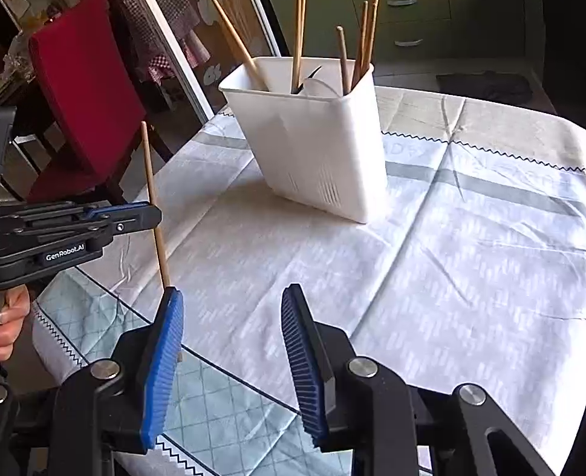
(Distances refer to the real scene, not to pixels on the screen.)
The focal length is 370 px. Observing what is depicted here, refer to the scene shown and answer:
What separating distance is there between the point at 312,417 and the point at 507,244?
320 millimetres

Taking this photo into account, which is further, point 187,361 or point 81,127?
point 81,127

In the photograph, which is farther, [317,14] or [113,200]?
[317,14]

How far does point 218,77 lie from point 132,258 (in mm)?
951

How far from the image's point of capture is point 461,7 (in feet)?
4.521

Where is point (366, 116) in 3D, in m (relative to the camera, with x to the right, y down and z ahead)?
(0.064, -0.100, 0.298)

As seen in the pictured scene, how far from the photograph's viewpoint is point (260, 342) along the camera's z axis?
0.336 metres

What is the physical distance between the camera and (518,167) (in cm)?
37.1

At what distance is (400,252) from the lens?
0.355m

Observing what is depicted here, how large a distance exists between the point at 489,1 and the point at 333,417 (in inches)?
75.13

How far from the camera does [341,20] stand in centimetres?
159.1

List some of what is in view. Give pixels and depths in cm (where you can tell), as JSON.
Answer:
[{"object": "thin pale stick", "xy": [149, 165]}, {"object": "red chair", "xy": [86, 81], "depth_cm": 98.1}, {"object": "slotted white basket", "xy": [314, 142], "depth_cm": 32.1}]

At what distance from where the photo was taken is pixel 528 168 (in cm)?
36.7

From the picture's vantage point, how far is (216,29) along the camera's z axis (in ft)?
3.872

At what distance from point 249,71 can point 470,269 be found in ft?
0.963

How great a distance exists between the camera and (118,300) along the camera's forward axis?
0.408 m

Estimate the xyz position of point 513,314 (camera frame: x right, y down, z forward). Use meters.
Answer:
(0.197, 0.069, 0.283)
